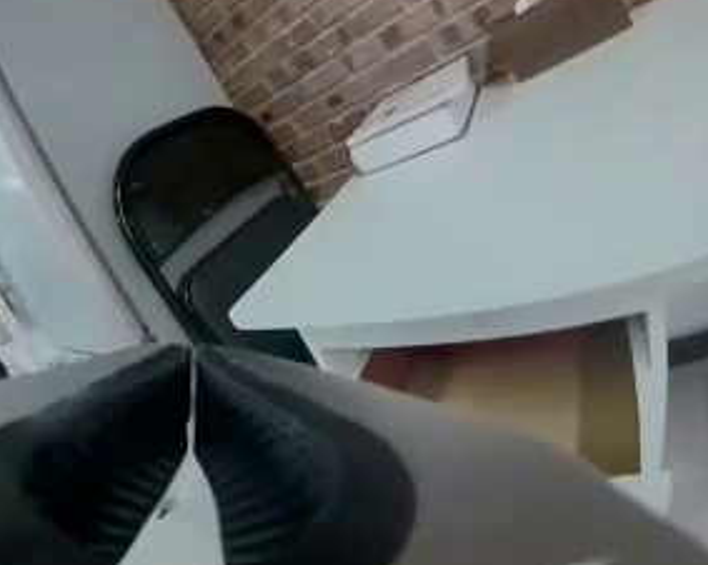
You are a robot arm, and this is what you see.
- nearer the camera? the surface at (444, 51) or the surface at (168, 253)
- the surface at (168, 253)
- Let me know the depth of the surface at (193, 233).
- around 62.1 centimetres
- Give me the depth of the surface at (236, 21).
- around 73.7 centimetres
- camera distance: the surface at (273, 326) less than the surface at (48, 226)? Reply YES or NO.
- YES
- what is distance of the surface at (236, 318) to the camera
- around 38.6 centimetres
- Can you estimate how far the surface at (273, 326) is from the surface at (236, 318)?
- around 6.1 centimetres
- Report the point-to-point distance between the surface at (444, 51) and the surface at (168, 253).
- around 64.2 centimetres
